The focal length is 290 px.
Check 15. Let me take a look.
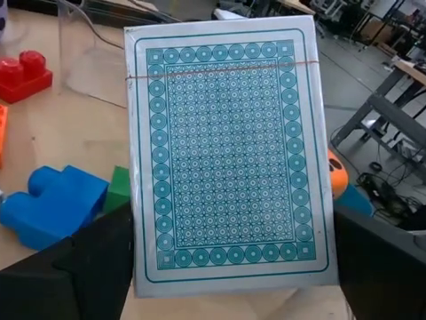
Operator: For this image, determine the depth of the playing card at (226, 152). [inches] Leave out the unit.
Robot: 3.8
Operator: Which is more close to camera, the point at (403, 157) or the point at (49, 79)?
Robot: point at (49, 79)
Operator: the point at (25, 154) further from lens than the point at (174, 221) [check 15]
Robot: yes
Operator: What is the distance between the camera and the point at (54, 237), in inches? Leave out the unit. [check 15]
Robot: 7.6
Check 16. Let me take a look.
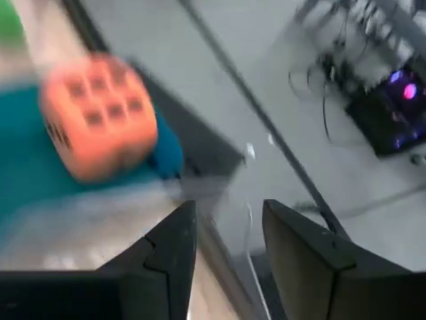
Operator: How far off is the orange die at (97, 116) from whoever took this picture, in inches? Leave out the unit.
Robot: 9.0
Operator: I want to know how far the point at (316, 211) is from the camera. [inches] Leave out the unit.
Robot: 61.2
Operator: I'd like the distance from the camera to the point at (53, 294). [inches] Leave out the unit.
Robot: 1.3
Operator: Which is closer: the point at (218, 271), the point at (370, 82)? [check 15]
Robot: point at (218, 271)
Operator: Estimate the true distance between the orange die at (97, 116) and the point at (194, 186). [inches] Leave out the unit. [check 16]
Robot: 5.5
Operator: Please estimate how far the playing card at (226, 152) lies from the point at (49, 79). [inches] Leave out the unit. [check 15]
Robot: 12.9
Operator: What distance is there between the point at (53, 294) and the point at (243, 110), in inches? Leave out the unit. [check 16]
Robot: 66.0
